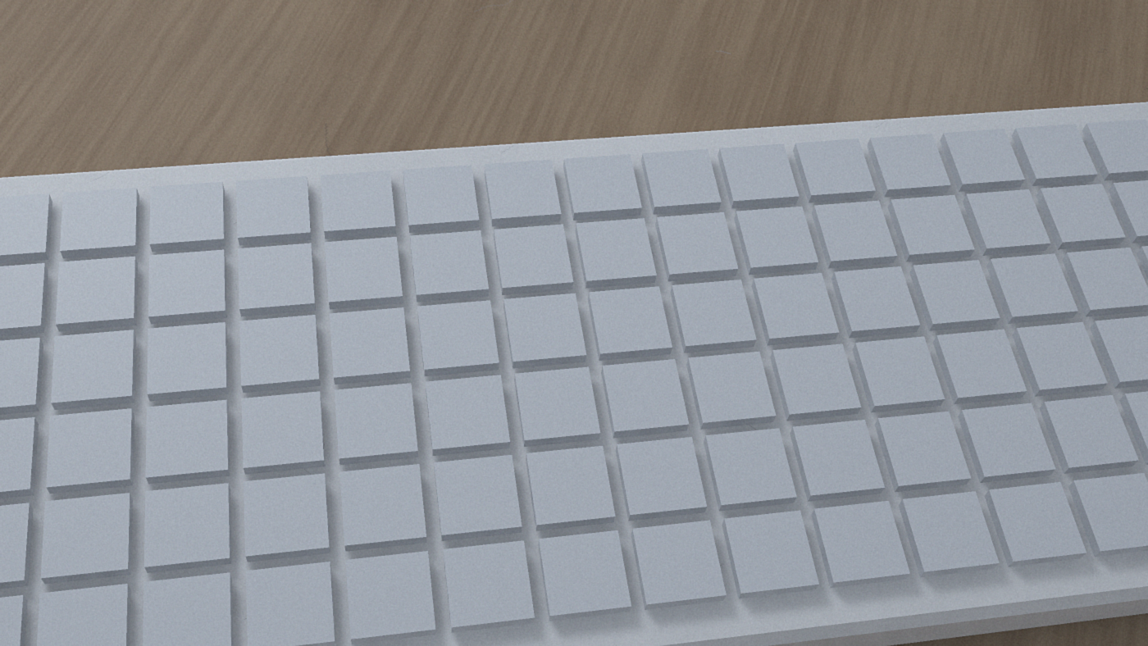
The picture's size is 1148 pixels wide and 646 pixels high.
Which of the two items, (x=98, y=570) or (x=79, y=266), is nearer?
(x=98, y=570)

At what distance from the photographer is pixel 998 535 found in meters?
0.280

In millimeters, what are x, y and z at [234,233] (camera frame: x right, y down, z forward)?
(-77, -20, 305)

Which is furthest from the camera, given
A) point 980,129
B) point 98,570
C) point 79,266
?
point 980,129

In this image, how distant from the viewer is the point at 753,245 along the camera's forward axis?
0.311m

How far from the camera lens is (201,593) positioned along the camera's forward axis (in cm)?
25.7

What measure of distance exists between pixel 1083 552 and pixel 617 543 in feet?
0.314

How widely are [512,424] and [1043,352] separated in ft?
0.394

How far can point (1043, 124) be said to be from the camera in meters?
0.342

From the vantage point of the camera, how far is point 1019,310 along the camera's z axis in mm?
307

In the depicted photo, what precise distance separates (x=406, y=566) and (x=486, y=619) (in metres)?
0.019

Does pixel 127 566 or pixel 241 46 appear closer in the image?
pixel 127 566

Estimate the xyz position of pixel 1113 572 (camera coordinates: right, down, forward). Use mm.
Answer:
(111, 51, 278)

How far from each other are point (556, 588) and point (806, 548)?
0.051 metres

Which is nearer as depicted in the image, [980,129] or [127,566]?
[127,566]

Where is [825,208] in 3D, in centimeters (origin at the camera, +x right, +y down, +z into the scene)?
(5.9, -2.7, 31.8)

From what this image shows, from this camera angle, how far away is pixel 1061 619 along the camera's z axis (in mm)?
281

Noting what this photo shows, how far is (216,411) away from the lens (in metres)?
0.277

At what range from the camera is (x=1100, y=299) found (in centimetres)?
31.0

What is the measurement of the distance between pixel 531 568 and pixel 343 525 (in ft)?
0.125

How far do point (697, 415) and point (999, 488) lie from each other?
0.215 ft

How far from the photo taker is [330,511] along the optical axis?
0.271 meters

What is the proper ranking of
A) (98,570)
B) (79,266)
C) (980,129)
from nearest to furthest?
(98,570)
(79,266)
(980,129)
